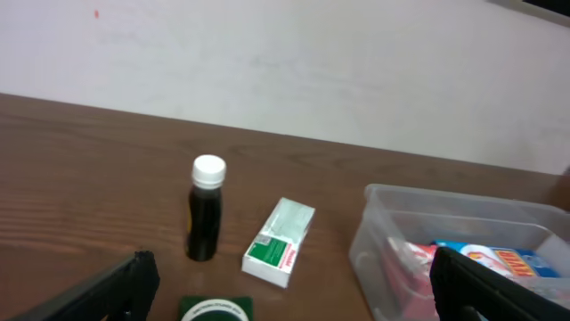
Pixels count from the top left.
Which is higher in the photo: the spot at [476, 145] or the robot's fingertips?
The spot at [476, 145] is higher in the photo.

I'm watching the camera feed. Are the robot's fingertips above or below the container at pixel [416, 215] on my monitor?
In the image, the robot's fingertips are below the container at pixel [416, 215].

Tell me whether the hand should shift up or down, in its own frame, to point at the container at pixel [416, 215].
Shift down.

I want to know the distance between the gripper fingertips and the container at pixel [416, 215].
I'd put it at 33.4 cm.

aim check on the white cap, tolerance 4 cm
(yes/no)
no

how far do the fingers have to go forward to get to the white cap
The white cap: 16.0 cm.

